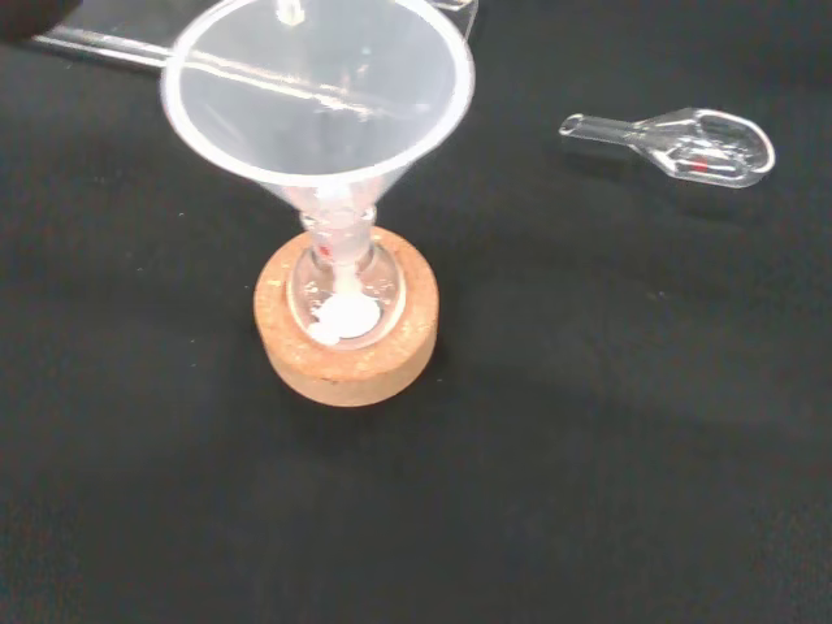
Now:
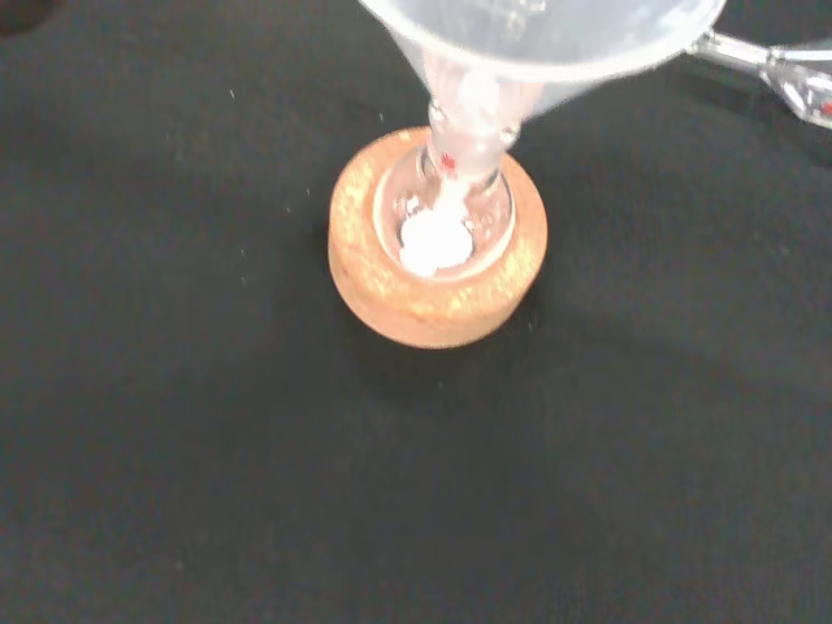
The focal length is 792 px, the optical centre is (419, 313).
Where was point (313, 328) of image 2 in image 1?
[252, 399]
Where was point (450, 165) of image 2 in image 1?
[327, 254]
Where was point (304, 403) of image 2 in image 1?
[245, 463]
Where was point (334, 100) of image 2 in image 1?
[266, 209]
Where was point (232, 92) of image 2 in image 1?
[181, 213]
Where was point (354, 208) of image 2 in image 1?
[273, 296]
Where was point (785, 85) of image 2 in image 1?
[654, 151]
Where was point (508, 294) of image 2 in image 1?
[405, 353]
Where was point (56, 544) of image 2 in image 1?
[42, 595]
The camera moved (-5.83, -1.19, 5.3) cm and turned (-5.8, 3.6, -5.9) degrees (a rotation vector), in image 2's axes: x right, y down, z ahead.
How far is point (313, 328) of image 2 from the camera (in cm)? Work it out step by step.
In image 1: (252, 399)
Lens distortion: small
Corrected for the turn = (252, 399) rotated by (5.8, -3.6, 5.9) degrees = (196, 299)
Parallax in x = 196 − 313 = -117 px
Pixels from centre = 196 − 419 = -223 px
Depth = (focal length × move right − pixels from centre × move ahead) ÷ parallax = (792 × (-5.83) − (-223) × 5.3) ÷ (-117) = (-4617.36 − (-1181.9)) ÷ (-117) = -3435.46 ÷ (-117) = 29.4 cm
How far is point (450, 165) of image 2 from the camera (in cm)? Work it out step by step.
In image 1: (327, 254)
Lens distortion: small
Corrected for the turn = (327, 254) rotated by (5.8, -3.6, 5.9) degrees = (286, 160)
Parallax in x = 286 − 450 = -164 px
Pixels from centre = 286 − 419 = -133 px
Depth = (focal length × move right − pixels from centre × move ahead) ÷ parallax = (792 × (-5.83) − (-133) × 5.3) ÷ (-164) = (-4617.36 − (-704.9)) ÷ (-164) = -3912.46 ÷ (-164) = 23.9 cm
